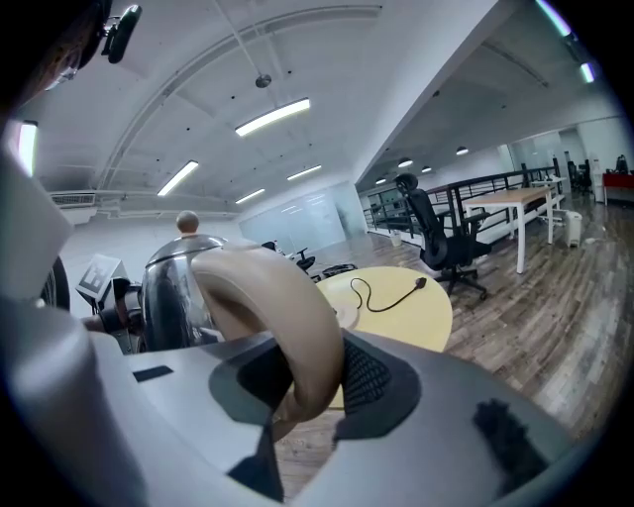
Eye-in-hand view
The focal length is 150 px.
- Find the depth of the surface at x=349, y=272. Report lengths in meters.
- From the lens, the surface at x=349, y=272 is about 0.74 metres away.
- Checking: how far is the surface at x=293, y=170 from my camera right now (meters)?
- From where the picture was taken, the surface at x=293, y=170 is about 5.40 metres away.
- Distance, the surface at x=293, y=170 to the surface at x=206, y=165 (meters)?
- Straight-line distance, the surface at x=293, y=170 to the surface at x=206, y=165: 3.19 metres.
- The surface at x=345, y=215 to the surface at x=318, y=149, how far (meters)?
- The estimated distance from the surface at x=318, y=149 to the surface at x=345, y=215 is 2.67 metres.
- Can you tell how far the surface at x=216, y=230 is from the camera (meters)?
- From where the picture was taken, the surface at x=216, y=230 is about 4.86 metres away.
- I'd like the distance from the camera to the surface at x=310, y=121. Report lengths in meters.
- The image puts the surface at x=310, y=121 at a depth of 3.05 metres.
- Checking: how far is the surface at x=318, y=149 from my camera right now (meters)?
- The estimated depth of the surface at x=318, y=149 from the camera is 4.59 metres.
